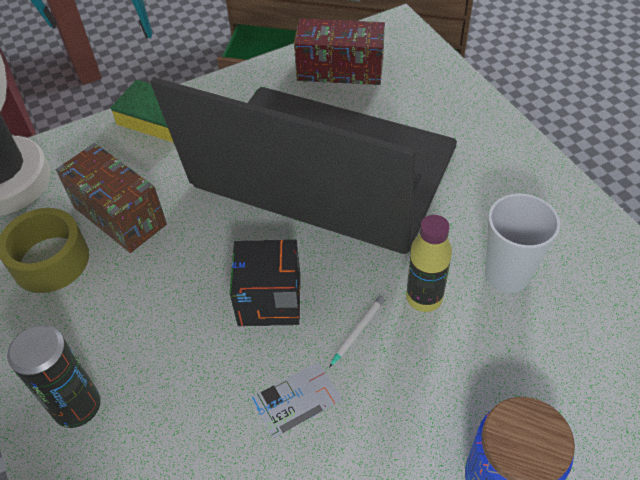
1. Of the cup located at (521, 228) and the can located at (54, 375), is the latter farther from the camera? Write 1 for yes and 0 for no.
0
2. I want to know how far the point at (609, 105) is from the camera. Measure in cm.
216.6
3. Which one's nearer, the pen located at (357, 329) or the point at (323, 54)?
pen located at (357, 329)
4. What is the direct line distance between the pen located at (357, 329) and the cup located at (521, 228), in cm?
22.8
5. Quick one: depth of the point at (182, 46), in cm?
242.0
